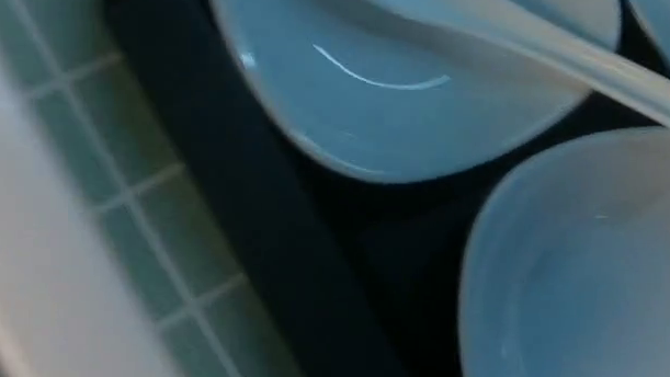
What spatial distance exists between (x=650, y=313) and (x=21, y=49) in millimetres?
206

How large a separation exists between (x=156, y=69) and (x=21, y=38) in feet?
0.121

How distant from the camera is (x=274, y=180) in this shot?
0.288 metres

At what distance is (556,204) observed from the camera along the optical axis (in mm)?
301

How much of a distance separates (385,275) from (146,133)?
8.1 cm

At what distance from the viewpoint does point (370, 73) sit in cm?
30.2

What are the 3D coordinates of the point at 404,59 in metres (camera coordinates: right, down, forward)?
(0.021, -0.040, 0.306)

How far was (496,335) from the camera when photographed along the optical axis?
0.296 meters

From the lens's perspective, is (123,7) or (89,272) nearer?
(89,272)

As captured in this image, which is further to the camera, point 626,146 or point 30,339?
point 626,146

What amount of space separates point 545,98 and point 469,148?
0.029m

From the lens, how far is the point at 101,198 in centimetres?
29.0

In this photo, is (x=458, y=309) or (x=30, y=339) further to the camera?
(x=458, y=309)

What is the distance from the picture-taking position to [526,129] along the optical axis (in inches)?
11.78

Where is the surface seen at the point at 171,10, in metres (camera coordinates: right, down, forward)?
(-0.046, -0.051, 0.288)

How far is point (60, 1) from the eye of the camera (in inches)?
11.52

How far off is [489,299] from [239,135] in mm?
87

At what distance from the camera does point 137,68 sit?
0.292 metres

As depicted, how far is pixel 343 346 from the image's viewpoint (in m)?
0.289

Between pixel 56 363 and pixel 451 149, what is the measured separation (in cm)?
16.8

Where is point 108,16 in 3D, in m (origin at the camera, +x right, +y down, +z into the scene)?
(-0.063, -0.049, 0.290)
